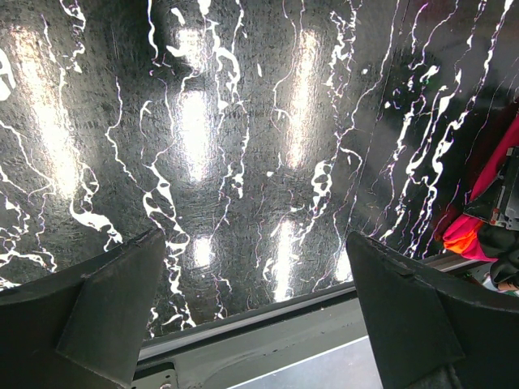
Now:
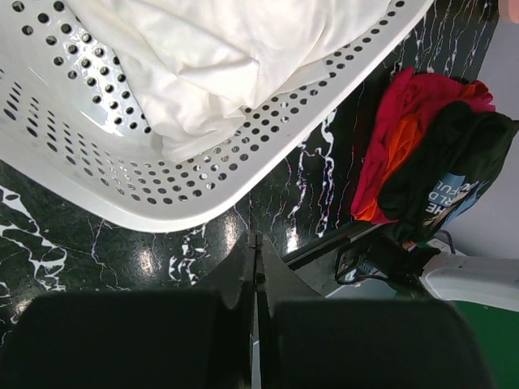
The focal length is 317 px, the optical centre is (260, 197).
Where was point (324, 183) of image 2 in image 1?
[422, 212]
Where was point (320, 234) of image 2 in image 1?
hidden
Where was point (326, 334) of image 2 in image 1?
on the gripper
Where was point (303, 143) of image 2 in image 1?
[412, 170]
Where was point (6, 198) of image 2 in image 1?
[160, 185]
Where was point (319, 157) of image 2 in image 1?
[424, 186]
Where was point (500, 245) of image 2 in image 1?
out of view
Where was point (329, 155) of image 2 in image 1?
[434, 185]
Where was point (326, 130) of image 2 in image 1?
[437, 160]
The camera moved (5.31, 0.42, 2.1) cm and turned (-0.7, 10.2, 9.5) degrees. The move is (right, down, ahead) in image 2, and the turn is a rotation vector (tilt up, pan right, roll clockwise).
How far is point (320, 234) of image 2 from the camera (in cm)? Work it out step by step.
In image 1: hidden, so can't triangulate
Depth by eye ≈ 50.5 cm
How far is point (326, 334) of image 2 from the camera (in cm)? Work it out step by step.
In image 1: it moves with the camera, so can't triangulate
Depth by eye ≈ 3.3 cm
